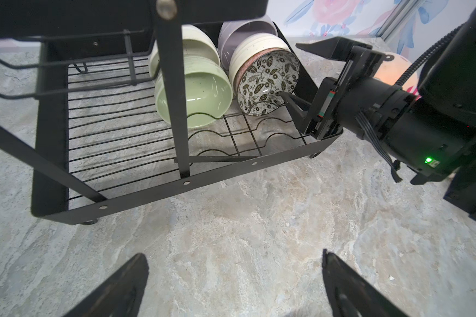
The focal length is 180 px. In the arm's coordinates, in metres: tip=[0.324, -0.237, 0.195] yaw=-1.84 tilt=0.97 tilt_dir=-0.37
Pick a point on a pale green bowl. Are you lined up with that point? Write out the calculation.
Pale green bowl: pixel (208, 87)
Spot straight below the gripper: (217, 261)
Error right in the image ≈ -0.029 m
Error up in the image ≈ 0.230 m
Image right, in the arm's axes = (cos(yaw), sin(yaw)) = (cos(-1.84), sin(-1.84)) = (-0.266, -0.964)
Image up, in the arm's axes = (-sin(yaw), cos(yaw)) = (0.964, -0.266)
Move = error right · image right + error up · image up = -0.029 · (-0.266, -0.964) + 0.230 · (0.964, -0.266) = (0.229, -0.033) m
Target = tip + move = (0.324, -0.237) + (0.229, -0.033) = (0.553, -0.270) m
Distance to move = √(0.229² + (-0.033)²) = 0.231 m
Lined up (within 0.02 m)? 0.231 ≥ 0.02, so no
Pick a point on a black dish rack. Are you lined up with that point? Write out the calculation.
Black dish rack: pixel (108, 156)
Spot straight below the gripper: (217, 261)
Error right in the image ≈ -0.178 m
Error up in the image ≈ 0.137 m
Image right, in the arm's axes = (cos(yaw), sin(yaw)) = (cos(-1.84), sin(-1.84)) = (-0.266, -0.964)
Image up, in the arm's axes = (-sin(yaw), cos(yaw)) = (0.964, -0.266)
Move = error right · image right + error up · image up = -0.178 · (-0.266, -0.964) + 0.137 · (0.964, -0.266) = (0.179, 0.135) m
Target = tip + move = (0.324, -0.237) + (0.179, 0.135) = (0.503, -0.102) m
Distance to move = √(0.179² + 0.135²) = 0.224 m
Lined up (within 0.02 m)? 0.224 ≥ 0.02, so no
